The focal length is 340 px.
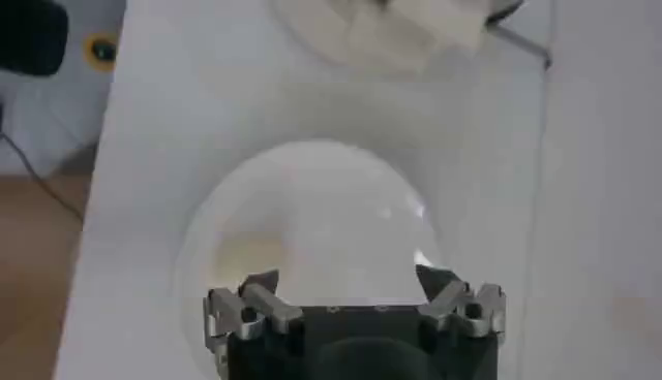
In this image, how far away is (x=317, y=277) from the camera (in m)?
0.401

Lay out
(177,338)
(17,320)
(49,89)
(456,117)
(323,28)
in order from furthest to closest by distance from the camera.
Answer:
(17,320) > (49,89) > (456,117) > (323,28) > (177,338)

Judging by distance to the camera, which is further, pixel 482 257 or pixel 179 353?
pixel 482 257

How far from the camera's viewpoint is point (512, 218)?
51.7 cm

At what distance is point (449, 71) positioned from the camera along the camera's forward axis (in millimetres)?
486

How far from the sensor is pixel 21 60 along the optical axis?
674 mm

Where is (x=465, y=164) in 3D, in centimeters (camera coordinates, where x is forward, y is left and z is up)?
(48.9, -19.3, 4.4)

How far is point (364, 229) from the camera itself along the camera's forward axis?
423 mm

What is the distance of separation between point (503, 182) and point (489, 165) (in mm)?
35

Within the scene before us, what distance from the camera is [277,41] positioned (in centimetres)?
39.8

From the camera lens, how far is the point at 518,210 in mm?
522

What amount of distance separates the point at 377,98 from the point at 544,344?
0.458m

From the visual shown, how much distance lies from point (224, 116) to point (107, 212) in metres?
0.153

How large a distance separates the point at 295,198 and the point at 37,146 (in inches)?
26.80

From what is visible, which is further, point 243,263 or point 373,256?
point 373,256

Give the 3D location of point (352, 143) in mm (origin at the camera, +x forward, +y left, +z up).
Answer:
(426, -24, 65)

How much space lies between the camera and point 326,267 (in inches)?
15.96

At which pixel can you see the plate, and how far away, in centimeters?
(311, 238), 40.0 centimeters
